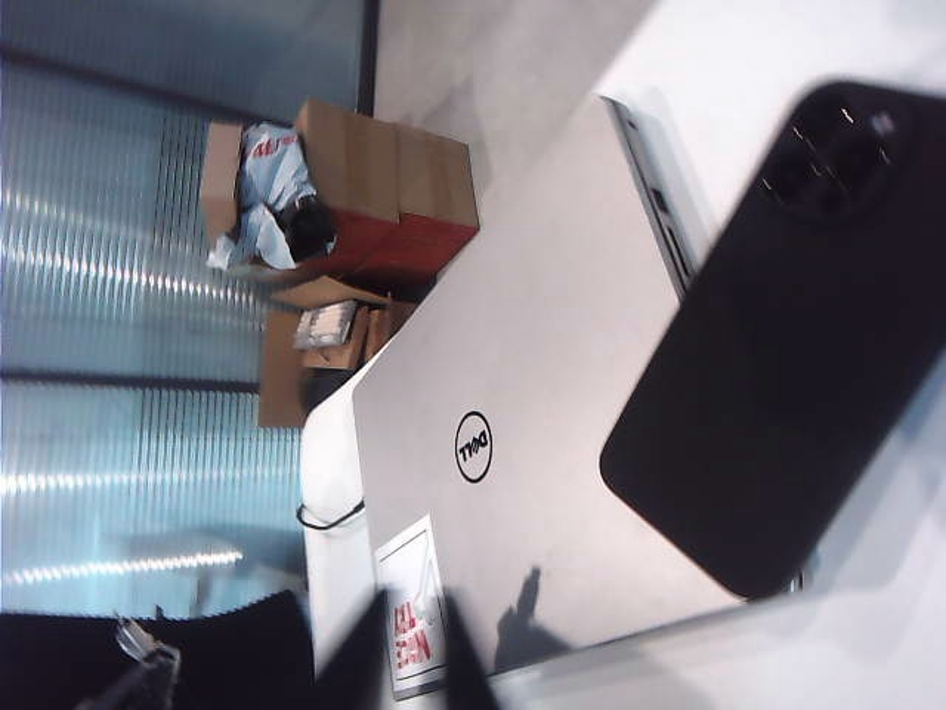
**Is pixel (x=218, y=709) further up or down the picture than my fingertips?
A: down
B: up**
A

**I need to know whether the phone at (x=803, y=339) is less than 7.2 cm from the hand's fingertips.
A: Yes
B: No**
B

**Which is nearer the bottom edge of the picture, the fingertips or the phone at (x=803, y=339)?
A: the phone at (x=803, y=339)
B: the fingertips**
B

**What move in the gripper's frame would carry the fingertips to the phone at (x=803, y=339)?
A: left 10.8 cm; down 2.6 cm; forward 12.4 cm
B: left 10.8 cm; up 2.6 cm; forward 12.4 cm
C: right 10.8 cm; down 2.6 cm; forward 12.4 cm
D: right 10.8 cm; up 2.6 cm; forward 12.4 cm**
C

